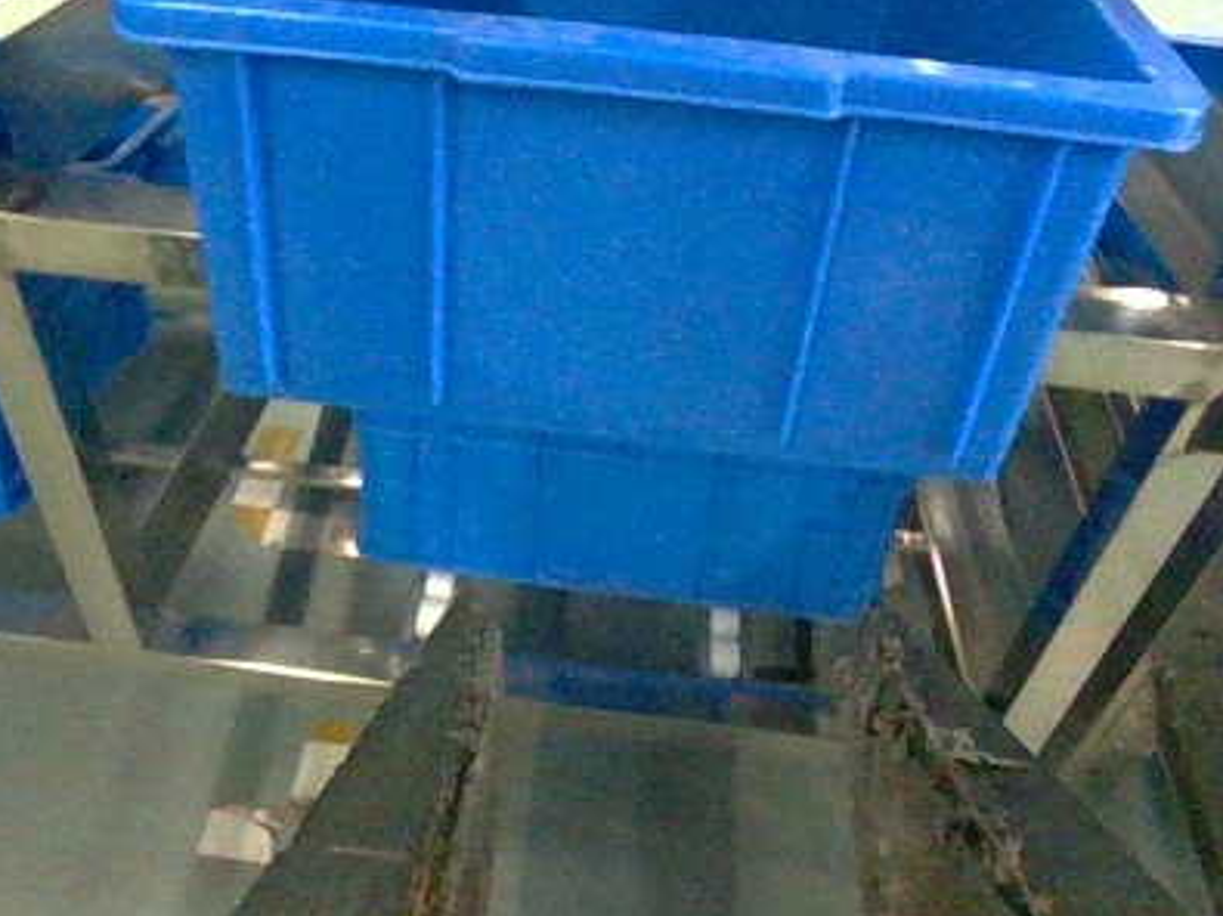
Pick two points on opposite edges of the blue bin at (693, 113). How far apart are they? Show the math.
True size: about 31.3 cm
Opposite edges: (174, 62), (1126, 157)
Size in pixels = sqrt((1126 - 174)^2 + (157 - 62)^2) = 957 px
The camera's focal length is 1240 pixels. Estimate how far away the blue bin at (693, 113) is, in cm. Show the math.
Distance = focal length * true size / size in pixels = 1240 * 31.3 / 957 = 40.6 cm
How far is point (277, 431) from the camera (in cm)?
141.7
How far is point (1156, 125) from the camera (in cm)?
37.9
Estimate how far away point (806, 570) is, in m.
0.947
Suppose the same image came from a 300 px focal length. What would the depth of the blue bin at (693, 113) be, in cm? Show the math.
Distance = focal length * true size / size in pixels = 300 * 31.3 / 957 = 9.8 cm
